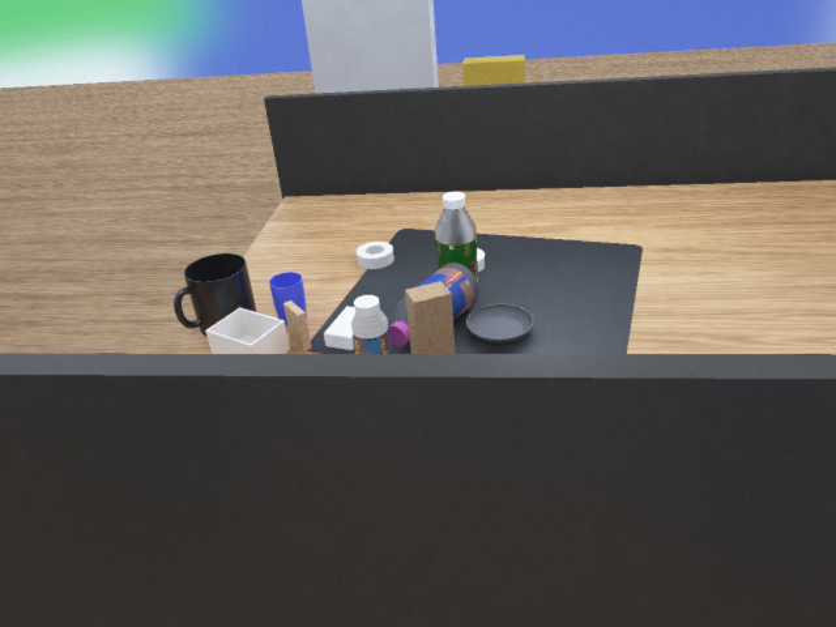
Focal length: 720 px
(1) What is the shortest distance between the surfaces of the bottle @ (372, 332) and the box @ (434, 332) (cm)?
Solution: About 2.9cm.
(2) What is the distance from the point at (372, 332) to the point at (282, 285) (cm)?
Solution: About 22.4cm.
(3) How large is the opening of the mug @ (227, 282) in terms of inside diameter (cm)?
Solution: About 8.2cm.
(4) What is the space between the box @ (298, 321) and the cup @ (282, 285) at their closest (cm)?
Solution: About 2.7cm.
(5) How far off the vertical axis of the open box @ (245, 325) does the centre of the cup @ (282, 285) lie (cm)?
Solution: About 9.6cm.
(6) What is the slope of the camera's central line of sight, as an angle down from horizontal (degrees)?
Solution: About 31 deg.
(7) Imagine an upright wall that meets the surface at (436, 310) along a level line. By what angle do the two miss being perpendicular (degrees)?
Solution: About 90 deg.
